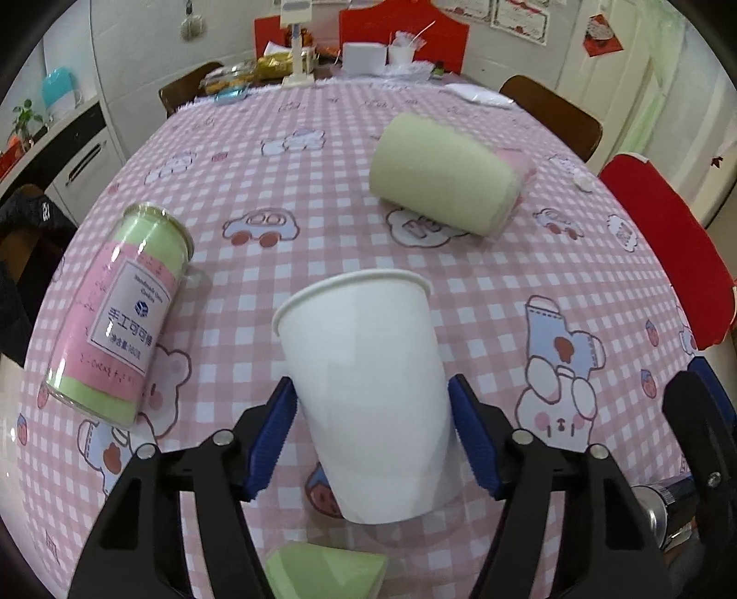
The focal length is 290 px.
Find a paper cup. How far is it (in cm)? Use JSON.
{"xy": [369, 396], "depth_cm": 9.0}
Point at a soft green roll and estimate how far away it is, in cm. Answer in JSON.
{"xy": [442, 184], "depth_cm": 17.7}
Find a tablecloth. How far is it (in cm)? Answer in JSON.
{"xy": [350, 194], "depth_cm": 23.8}
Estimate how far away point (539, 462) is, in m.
0.06
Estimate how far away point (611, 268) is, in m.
0.22
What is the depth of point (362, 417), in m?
0.09
